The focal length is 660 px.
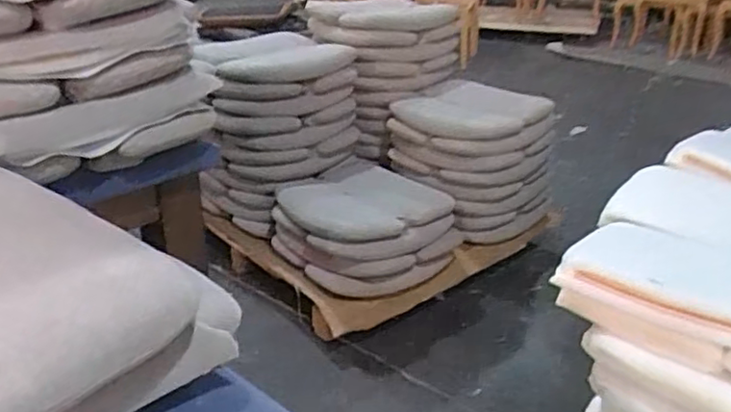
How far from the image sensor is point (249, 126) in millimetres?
2044

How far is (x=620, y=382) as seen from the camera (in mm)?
800

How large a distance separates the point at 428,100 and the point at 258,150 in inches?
22.90

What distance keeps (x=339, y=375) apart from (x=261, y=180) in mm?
701

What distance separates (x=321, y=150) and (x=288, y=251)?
374 mm

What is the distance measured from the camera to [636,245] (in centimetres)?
88.9

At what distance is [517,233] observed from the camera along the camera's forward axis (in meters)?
2.18

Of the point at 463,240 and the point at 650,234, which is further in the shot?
the point at 463,240

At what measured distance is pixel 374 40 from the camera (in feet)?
7.17

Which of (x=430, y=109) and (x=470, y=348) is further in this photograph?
(x=430, y=109)

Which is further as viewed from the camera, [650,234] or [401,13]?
[401,13]

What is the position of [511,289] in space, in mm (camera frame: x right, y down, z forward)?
(475, 271, 2143)

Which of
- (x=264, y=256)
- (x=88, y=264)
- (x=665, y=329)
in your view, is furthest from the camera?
(x=264, y=256)

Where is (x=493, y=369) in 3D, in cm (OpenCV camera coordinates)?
(32.8, 41.6, 167.7)

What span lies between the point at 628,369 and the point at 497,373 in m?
0.91

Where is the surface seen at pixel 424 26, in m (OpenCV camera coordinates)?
(0.199, -0.604, 2.213)

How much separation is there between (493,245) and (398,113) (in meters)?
0.53

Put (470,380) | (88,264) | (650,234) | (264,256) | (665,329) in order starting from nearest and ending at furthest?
(88,264)
(665,329)
(650,234)
(470,380)
(264,256)

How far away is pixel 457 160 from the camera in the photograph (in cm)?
204.3

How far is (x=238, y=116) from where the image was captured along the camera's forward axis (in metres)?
2.04

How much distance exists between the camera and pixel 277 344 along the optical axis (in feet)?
6.25

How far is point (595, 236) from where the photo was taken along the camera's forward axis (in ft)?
2.97

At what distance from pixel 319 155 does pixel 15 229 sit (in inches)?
60.87
